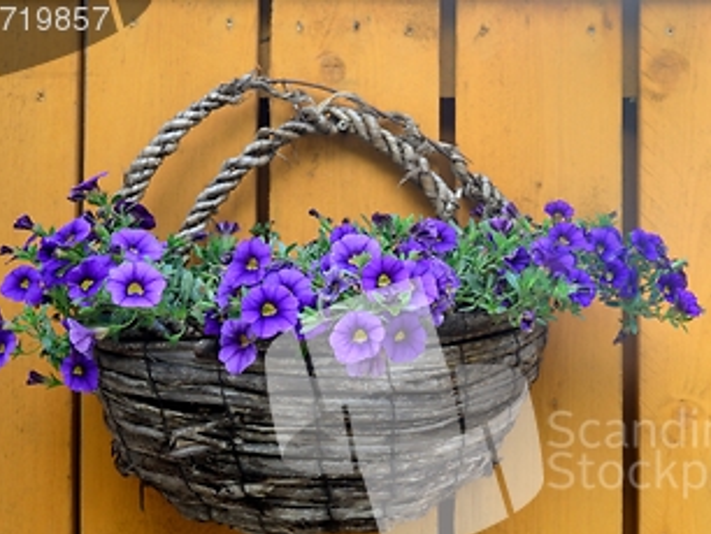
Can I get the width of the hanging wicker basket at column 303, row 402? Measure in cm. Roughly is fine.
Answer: 27cm
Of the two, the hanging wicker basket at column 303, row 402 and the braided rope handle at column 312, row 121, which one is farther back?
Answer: The braided rope handle
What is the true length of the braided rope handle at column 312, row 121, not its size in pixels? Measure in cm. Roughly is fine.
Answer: 25cm
